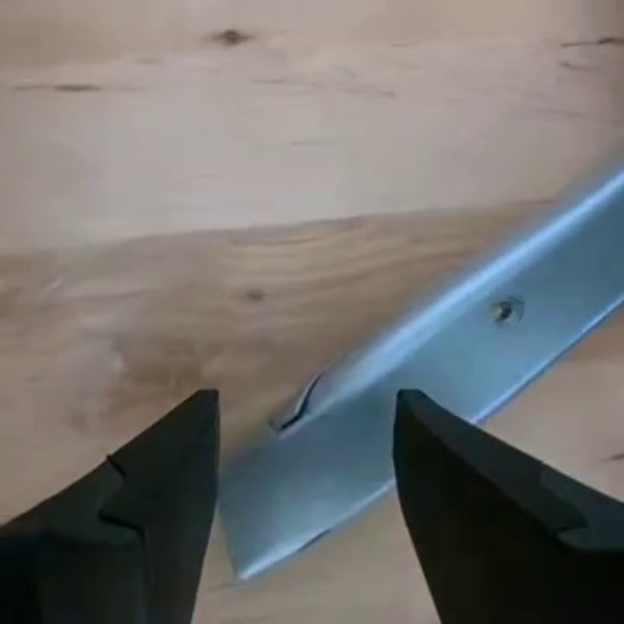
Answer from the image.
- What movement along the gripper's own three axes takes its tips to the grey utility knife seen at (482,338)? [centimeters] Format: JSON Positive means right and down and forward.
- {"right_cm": 4.4, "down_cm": -0.4, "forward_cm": 2.7}
